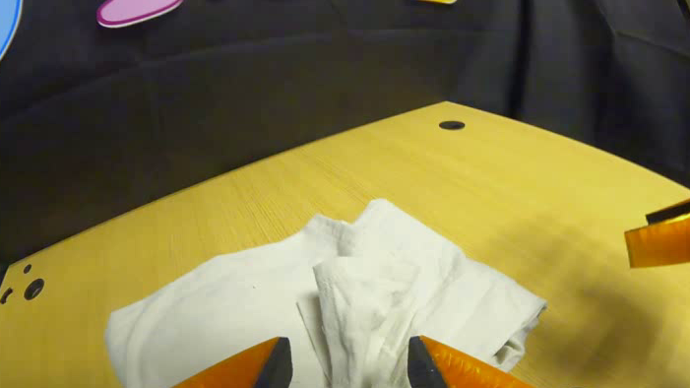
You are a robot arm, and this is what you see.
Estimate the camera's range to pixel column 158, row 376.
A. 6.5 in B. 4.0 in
A.
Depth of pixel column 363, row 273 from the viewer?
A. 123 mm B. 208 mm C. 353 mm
B.
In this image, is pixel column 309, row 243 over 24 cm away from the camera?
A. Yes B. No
A.
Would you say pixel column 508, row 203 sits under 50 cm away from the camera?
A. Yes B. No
A.
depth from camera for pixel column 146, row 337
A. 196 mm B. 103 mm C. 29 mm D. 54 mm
A.
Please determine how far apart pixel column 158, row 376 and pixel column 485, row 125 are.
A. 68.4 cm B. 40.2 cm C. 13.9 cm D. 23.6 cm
A.
